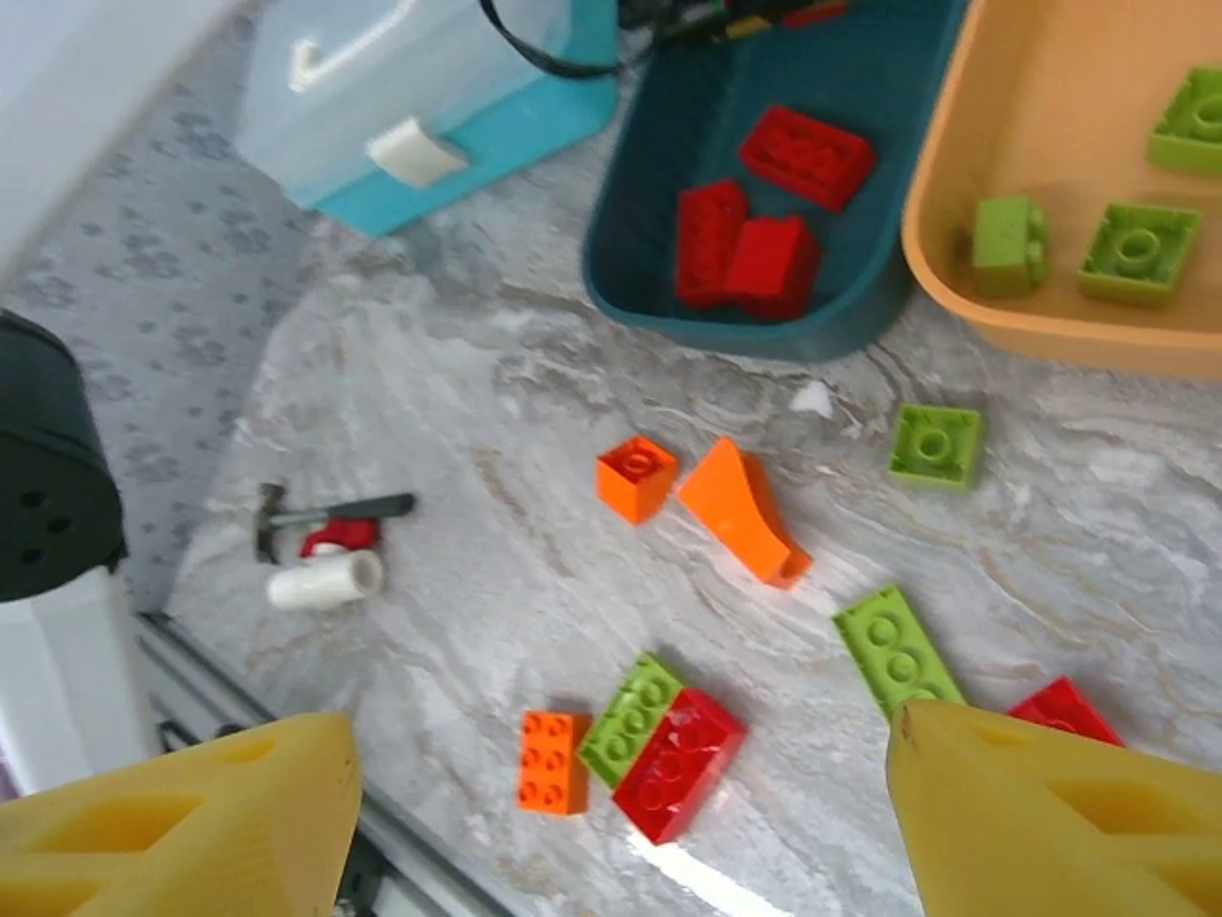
Suppose the orange oblong brick located at 728,495 leans over sideways onto the small white cylinder located at 329,581. Which side of the orange oblong brick located at 728,495 should be propped, left or right, camera's view?
Answer: left
To drag the small white cylinder located at 329,581 away from the green brick located at 902,667, should I pull it leftward in the picture?
Answer: yes
Does `assert z(the green brick located at 902,667) <= z(the small white cylinder located at 329,581)` pass, with z the distance along the camera's optical axis?
Answer: yes
I want a half-size crop that excludes the green brick located at 902,667. Which half do I discard, left or right?
Answer: right
